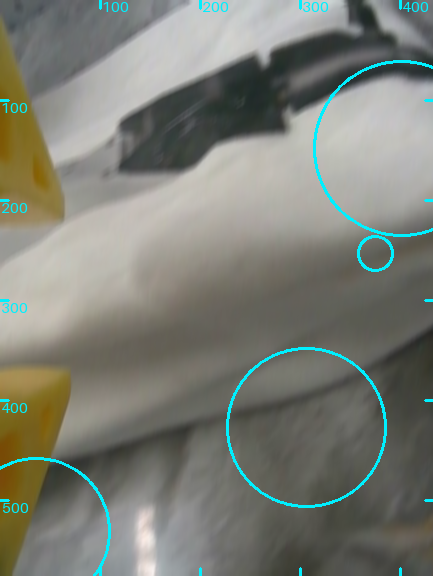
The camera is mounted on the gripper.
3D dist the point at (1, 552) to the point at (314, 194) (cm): 8.3
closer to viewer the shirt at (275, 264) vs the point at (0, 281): shirt at (275, 264)
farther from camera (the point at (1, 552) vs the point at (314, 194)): point at (314, 194)
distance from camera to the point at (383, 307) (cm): 10.8
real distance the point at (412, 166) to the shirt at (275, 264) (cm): 3.4
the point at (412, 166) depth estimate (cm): 9.4
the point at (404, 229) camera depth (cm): 9.1
